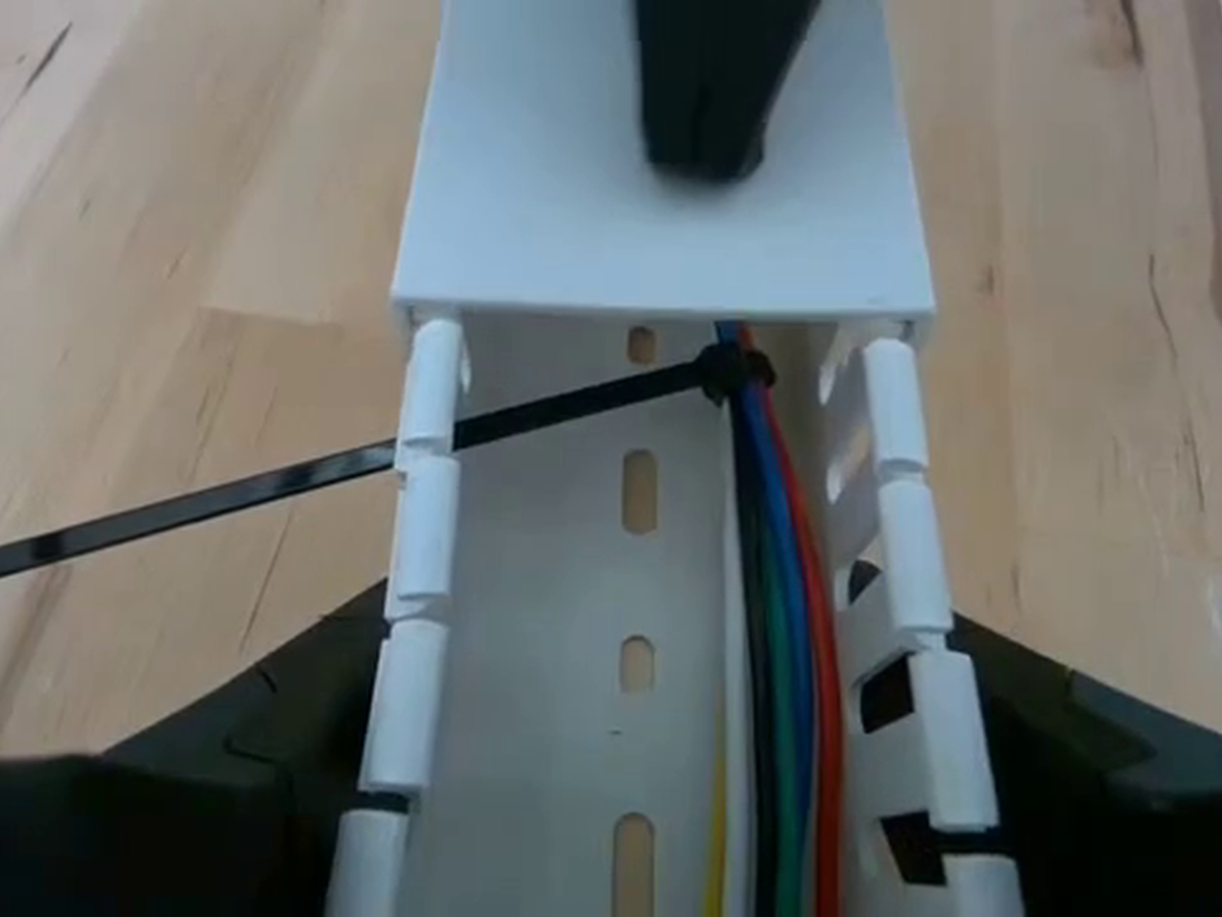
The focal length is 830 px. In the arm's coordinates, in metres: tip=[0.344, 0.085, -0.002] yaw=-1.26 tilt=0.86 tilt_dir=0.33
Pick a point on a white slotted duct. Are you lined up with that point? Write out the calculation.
White slotted duct: pixel (637, 635)
Going straight down, the gripper lands at: (641, 639)
Error right in the image ≈ -0.001 m
Error up in the image ≈ 0.001 m
Image right, in the arm's axes = (cos(yaw), sin(yaw)) = (cos(-1.26), sin(-1.26)) = (0.306, -0.952)
Image up, in the arm's axes = (-sin(yaw), cos(yaw)) = (0.952, 0.306)
Move = error right * image right + error up * image up = -0.001 * (0.306, -0.952) + 0.001 * (0.952, 0.306) = (0.001, 0.001) m
Goal = tip + move = (0.344, 0.085) + (0.001, 0.001) = (0.345, 0.086) m
Length of the move = sqrt(0.001^2 + 0.001^2) = 0.001 m
Lined up (within 0.02 m)? 0.001 < 0.02, so yes
